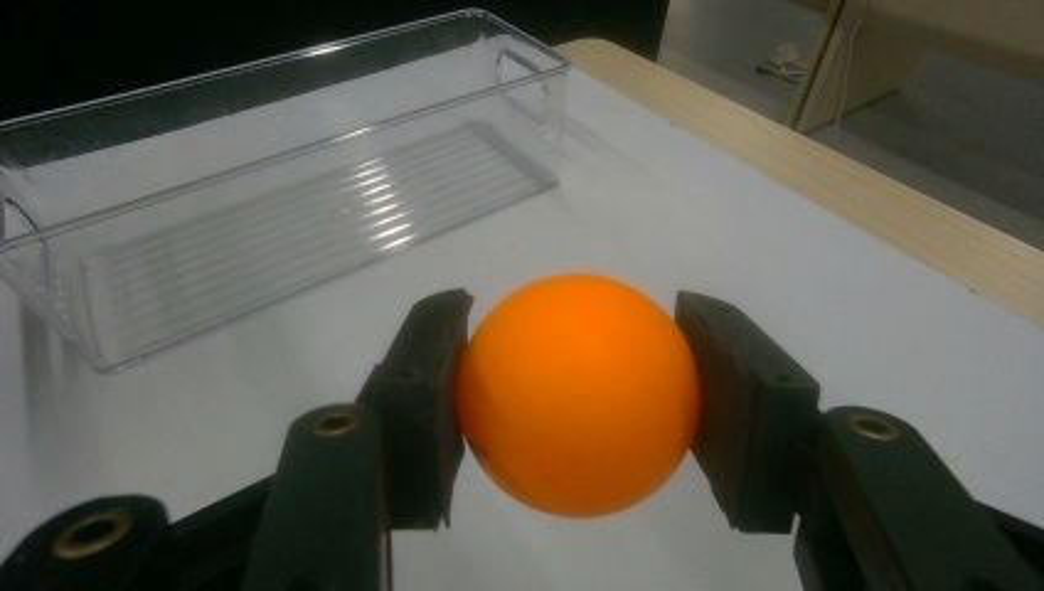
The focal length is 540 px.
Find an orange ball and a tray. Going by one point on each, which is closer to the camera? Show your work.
Orange ball: pixel (577, 387), depth ≈ 7.2 cm
Tray: pixel (205, 190), depth ≈ 20.5 cm
Depths: 7.2 < 20.5
Answer: orange ball
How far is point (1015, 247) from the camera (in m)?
0.319
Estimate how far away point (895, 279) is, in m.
0.269
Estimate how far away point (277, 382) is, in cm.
22.7
